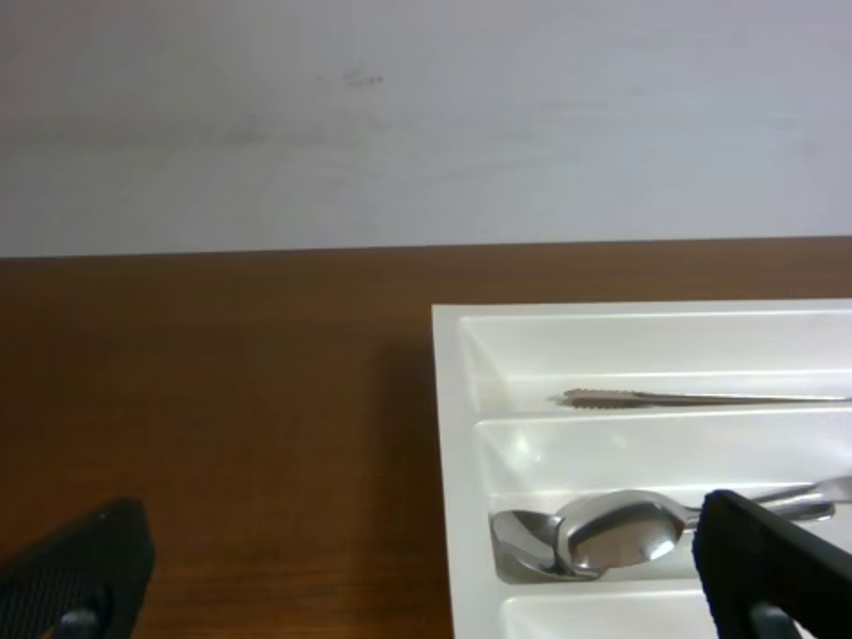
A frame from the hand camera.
Operator: how far to strafe and how far to raise or lower to aim at the spoon seen at [622, 529]
Robot: right 100 millimetres; down 152 millimetres
Operator: If the gripper moves 300 millimetres in the direction it points, is it still short of the spoon seen at [622, 529], or not?
Robot: no
